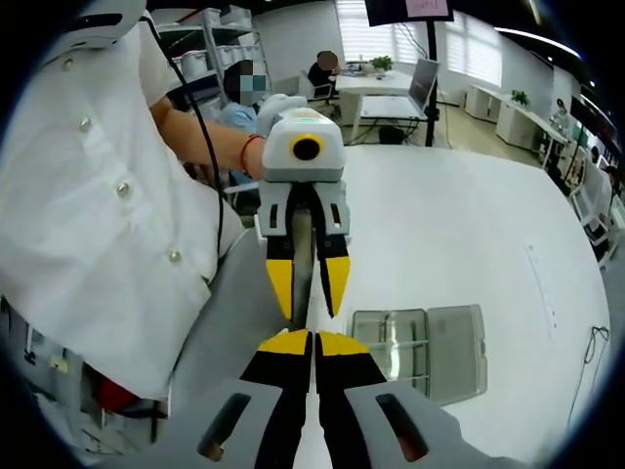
- Please compare pixel (262, 197) and pixel (217, 102) and say which is nearer to the camera.
- Pixel (262, 197)
- Between pixel (287, 70) and pixel (262, 197), what's the distance?
- 435.5 centimetres
- Does pixel (399, 320) fall at a range of less than 10 centimetres from the camera?
- No
- Work out how far pixel (263, 123) is from pixel (170, 365).
- 27.6 centimetres
- What's the camera's distance to pixel (263, 123)?
- 16.3 centimetres
- Please estimate how far pixel (217, 102) lies from pixel (399, 320).
- 216.6 centimetres
- If I'm looking through this camera, how far away is pixel (152, 353)?
- 13.7 centimetres
